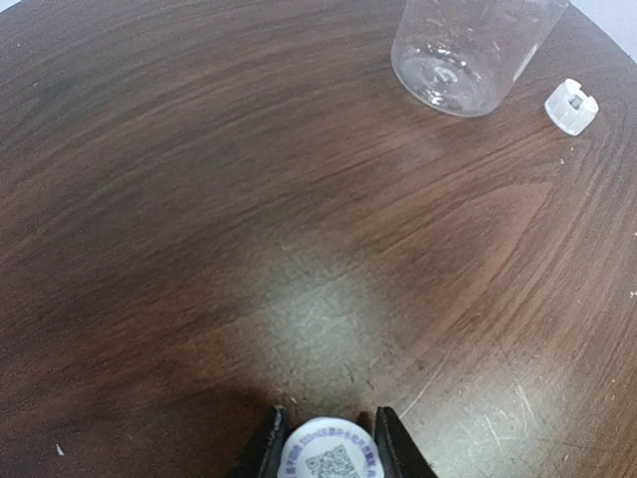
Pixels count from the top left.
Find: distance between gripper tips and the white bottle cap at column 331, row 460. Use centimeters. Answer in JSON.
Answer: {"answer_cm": 1.3}
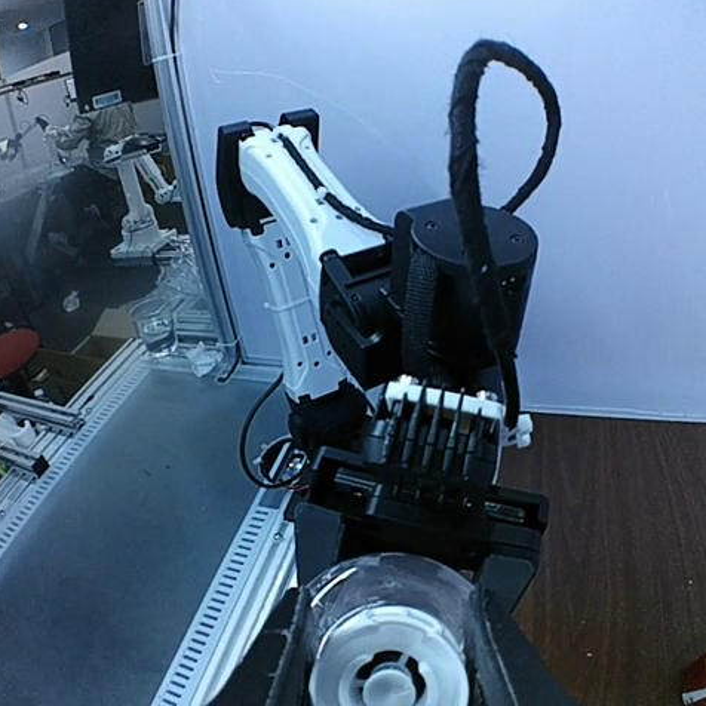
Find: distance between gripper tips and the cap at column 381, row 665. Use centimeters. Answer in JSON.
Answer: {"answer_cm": 1.2}
